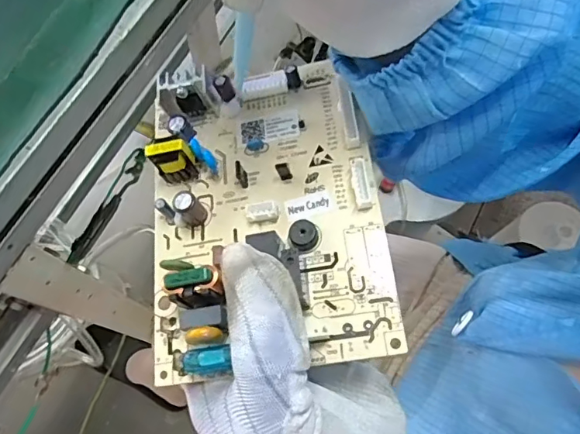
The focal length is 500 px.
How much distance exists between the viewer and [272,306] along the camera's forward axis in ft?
0.56

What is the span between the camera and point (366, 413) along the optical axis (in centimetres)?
19.6

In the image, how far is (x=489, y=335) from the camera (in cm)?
29.0

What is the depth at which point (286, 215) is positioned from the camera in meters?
0.21

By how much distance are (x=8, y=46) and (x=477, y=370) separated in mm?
372

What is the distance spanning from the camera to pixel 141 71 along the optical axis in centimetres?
38.0

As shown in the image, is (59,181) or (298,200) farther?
(59,181)

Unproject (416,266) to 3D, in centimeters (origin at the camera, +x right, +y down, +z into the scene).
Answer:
(12.3, 4.9, 48.7)

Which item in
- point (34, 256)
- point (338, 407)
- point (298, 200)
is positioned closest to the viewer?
point (338, 407)

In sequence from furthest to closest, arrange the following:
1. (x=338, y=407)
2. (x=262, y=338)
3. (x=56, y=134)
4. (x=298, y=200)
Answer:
1. (x=56, y=134)
2. (x=298, y=200)
3. (x=338, y=407)
4. (x=262, y=338)

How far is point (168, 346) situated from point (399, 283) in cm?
31.4

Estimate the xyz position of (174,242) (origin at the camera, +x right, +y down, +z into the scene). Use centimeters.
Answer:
(-5.1, 1.1, 22.1)

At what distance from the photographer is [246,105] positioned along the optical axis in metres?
0.24

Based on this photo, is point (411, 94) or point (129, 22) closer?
point (411, 94)

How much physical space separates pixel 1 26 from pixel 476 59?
1.088ft

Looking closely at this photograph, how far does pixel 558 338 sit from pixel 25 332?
410mm

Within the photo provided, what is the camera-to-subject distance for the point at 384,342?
18.8 centimetres

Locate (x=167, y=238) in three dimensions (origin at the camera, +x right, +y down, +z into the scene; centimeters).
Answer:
(-5.5, 1.0, 22.2)

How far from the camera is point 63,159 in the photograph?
0.35 metres

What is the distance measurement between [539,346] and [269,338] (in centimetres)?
16.5

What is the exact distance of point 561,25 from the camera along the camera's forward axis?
0.17 m

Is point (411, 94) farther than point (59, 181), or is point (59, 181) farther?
point (59, 181)

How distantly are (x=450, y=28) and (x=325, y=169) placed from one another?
7.6cm
